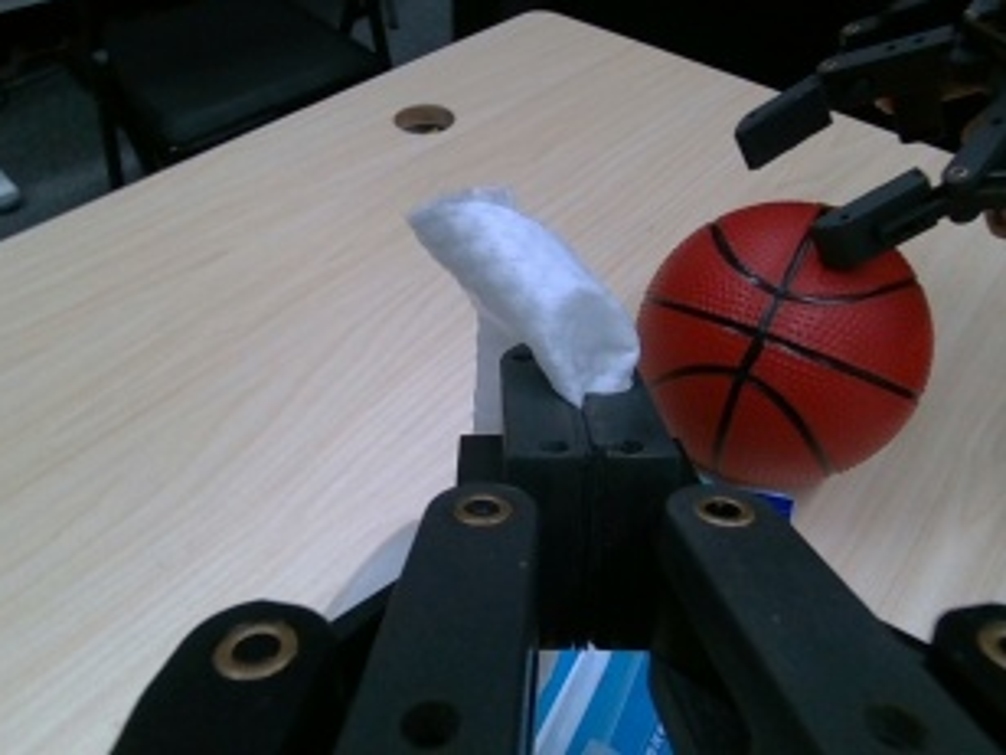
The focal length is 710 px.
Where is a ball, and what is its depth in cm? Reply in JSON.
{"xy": [785, 367], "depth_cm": 26.6}
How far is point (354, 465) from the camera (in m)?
0.34
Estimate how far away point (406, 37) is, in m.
2.28
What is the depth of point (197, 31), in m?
1.18
